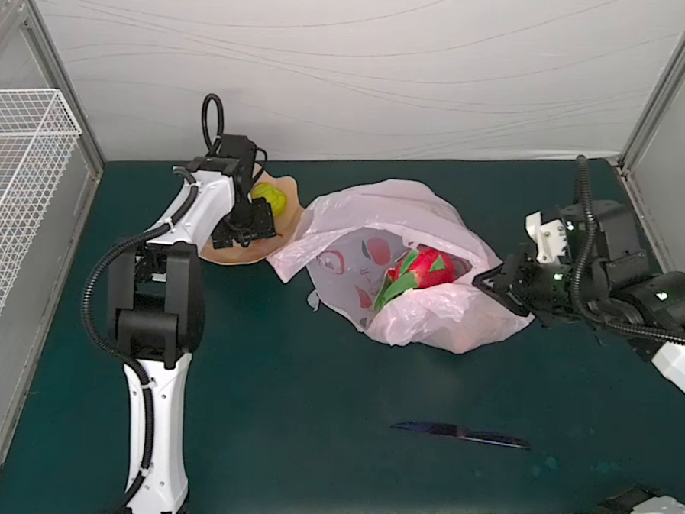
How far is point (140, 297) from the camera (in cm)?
62.7
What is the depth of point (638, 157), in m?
1.248
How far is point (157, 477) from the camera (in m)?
0.638
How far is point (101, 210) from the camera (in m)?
1.192
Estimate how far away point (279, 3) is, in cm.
97.9
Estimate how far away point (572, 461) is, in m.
0.842
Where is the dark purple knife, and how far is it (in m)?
(441, 428), 0.873 m
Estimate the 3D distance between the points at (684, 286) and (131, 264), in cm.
56.0
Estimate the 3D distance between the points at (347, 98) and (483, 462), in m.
0.713
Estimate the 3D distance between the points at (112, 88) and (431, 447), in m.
0.893
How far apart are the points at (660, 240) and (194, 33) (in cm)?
102.7
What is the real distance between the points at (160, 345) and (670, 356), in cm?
50.9
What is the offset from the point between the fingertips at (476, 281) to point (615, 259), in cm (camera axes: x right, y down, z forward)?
9.5, -4.6, -19.5
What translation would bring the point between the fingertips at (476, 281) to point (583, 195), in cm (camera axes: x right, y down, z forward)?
6.6, -11.1, -18.9
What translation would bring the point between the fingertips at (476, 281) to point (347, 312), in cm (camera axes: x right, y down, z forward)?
-17.6, 6.9, 14.6
